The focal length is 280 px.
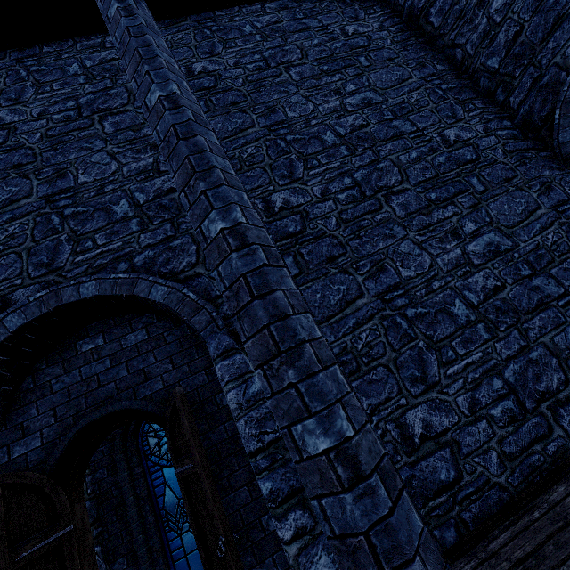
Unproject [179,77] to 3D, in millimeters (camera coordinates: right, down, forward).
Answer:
(-1025, -2019, 2768)

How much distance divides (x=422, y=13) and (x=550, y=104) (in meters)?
3.44

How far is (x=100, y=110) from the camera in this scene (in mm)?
4922

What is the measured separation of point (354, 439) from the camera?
1.52 m

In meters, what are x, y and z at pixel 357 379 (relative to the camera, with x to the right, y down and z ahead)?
(0.86, 1.13, 3.39)

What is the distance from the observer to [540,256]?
13.9 ft

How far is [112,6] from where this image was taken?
3033mm

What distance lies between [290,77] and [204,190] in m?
4.86

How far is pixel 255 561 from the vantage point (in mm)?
3213

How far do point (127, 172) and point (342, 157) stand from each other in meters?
3.45

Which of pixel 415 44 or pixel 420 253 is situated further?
pixel 415 44

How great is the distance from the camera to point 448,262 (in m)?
4.11

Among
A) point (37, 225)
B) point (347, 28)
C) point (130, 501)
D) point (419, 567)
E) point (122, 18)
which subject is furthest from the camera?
point (347, 28)

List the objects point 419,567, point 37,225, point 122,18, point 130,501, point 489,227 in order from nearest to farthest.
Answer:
1. point 419,567
2. point 122,18
3. point 37,225
4. point 489,227
5. point 130,501

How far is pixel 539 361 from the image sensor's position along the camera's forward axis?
11.8ft

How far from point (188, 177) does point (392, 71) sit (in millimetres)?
5796

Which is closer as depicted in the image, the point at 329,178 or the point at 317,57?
the point at 329,178

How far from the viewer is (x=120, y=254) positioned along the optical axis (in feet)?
12.7

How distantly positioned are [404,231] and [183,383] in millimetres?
3862

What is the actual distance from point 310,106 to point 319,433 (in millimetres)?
5536

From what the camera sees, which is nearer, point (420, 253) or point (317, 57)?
point (420, 253)

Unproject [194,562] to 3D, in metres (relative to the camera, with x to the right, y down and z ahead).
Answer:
(-1.57, 4.82, 4.95)

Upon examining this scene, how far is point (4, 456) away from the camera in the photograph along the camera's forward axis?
11.4ft
